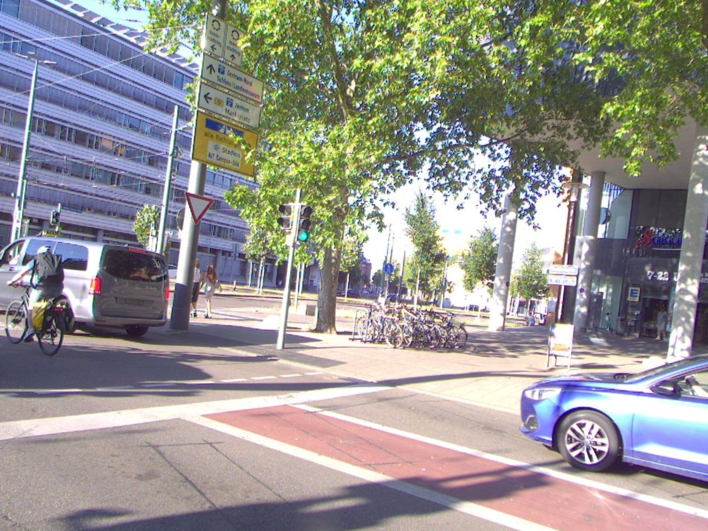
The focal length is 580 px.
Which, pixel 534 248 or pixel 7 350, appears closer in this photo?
pixel 7 350

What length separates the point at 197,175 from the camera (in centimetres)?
7571

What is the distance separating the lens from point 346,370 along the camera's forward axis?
11.4m

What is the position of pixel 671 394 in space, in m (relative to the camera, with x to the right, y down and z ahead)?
(3.21, 1.26, 5.70)

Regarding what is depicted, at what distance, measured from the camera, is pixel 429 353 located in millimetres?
15597

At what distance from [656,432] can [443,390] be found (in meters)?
4.72

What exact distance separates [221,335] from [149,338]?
2058mm

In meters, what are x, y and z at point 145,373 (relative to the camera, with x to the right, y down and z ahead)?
(-3.14, 1.58, 8.73)

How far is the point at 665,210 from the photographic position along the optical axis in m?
39.0

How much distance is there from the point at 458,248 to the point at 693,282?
89.5ft

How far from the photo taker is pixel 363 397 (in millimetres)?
8878

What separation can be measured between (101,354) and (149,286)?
2.18 metres

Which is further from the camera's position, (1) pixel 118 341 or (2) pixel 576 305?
(2) pixel 576 305

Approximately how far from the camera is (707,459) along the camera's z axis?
5.50m

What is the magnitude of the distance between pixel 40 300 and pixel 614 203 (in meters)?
38.7

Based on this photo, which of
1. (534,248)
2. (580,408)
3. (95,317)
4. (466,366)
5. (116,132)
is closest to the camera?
(580,408)

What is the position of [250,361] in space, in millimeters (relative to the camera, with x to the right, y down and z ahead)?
(-2040, 1836, 11406)

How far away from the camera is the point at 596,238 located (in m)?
34.8

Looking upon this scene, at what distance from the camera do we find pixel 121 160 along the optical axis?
6662cm

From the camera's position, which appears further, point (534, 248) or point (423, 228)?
point (534, 248)

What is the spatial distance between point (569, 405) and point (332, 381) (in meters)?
4.81

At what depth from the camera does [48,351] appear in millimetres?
9328

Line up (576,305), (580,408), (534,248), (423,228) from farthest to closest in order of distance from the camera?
1. (534,248)
2. (423,228)
3. (576,305)
4. (580,408)
